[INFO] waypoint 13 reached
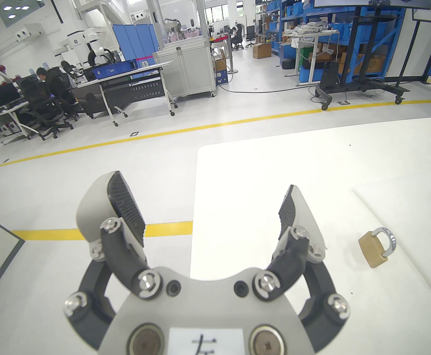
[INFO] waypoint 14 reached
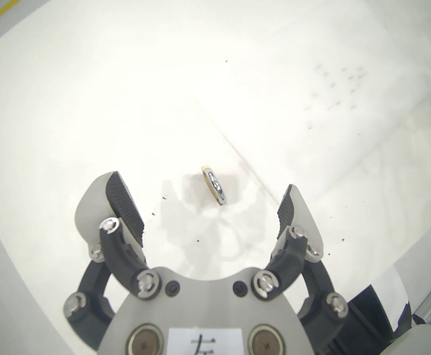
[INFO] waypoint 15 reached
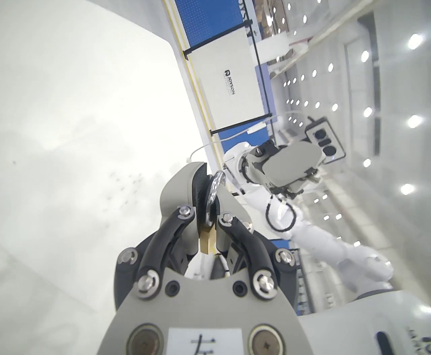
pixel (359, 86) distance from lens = 5.12 meters.
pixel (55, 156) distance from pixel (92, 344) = 0.25 meters.
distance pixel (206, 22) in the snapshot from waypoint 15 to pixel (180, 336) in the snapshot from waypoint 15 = 3.70 meters.
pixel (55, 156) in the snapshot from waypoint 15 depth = 0.19 meters.
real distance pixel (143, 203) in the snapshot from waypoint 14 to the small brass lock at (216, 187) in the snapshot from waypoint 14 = 0.09 meters.
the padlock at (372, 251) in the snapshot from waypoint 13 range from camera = 0.22 meters.
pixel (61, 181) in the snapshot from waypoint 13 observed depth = 1.77 meters.
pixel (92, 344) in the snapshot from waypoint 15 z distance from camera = 0.19 meters.
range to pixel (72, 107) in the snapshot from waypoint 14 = 0.19 meters.
